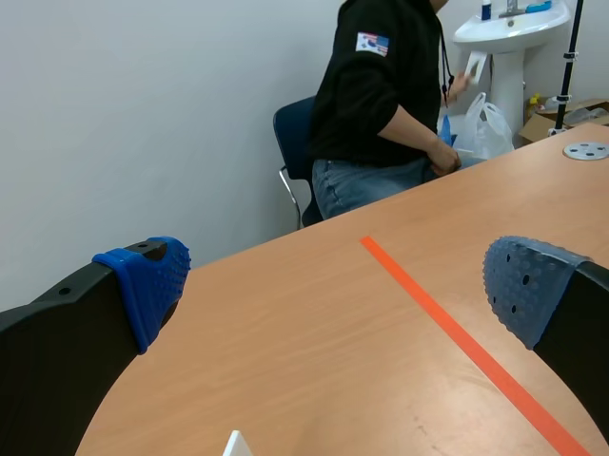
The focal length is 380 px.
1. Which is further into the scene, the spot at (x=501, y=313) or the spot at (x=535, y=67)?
spot at (x=535, y=67)
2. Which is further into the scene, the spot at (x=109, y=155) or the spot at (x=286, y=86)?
spot at (x=286, y=86)
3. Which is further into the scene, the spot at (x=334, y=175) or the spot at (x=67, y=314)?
spot at (x=334, y=175)
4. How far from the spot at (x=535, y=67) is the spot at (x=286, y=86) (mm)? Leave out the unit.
2029
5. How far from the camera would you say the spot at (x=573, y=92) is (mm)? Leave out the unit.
2192
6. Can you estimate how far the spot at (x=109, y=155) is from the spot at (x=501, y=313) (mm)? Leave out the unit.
909
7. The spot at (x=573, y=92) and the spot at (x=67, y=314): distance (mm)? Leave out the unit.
2805
